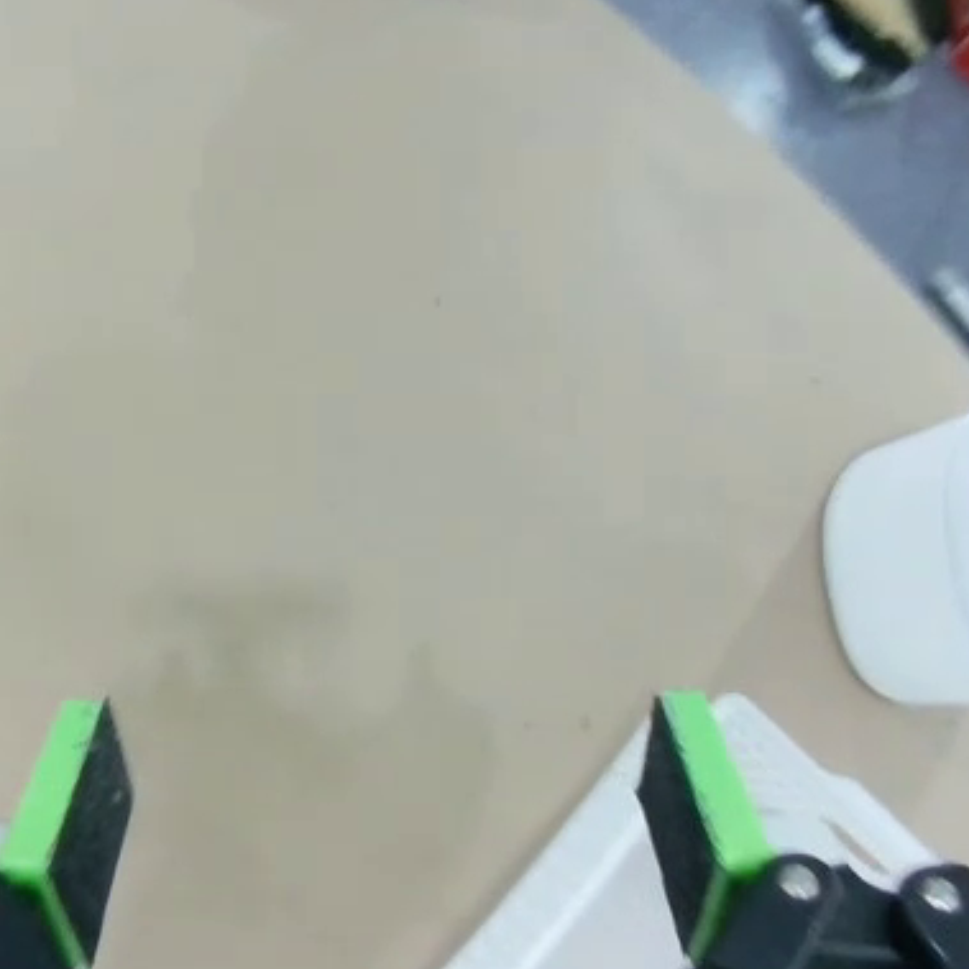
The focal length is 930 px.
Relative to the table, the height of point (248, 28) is 0.0 centimeters.
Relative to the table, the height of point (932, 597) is 7.9 centimeters.
